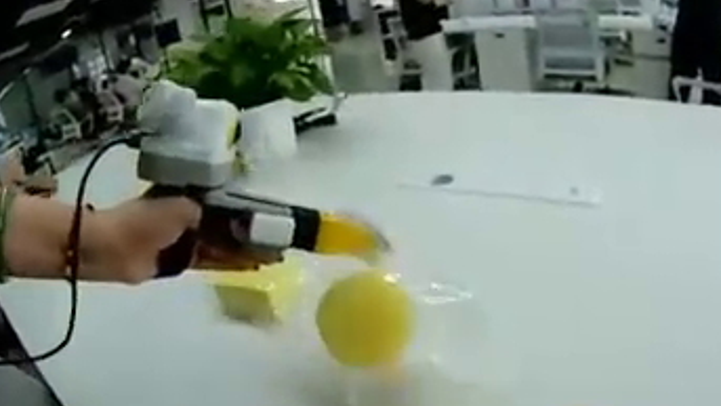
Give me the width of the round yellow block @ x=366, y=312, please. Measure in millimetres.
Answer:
76
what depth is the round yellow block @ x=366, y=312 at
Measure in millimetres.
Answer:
330
